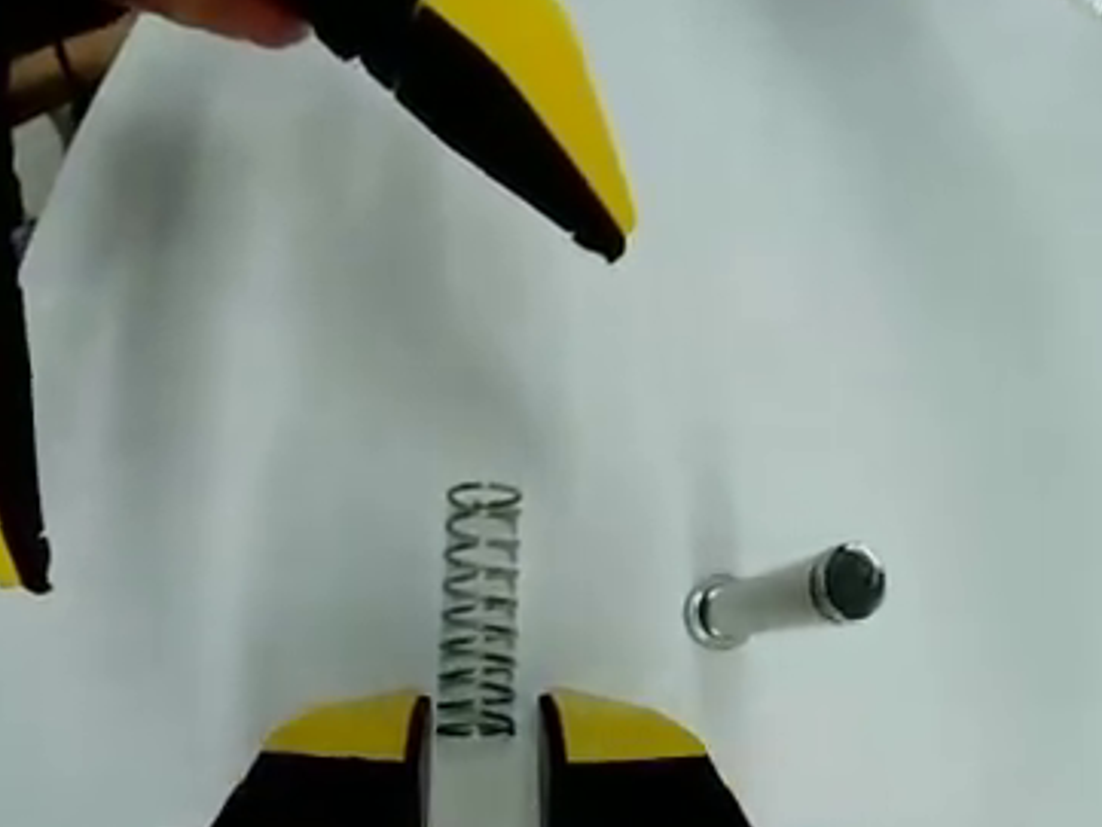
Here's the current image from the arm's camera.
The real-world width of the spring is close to 16 millimetres.
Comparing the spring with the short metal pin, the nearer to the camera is the short metal pin.
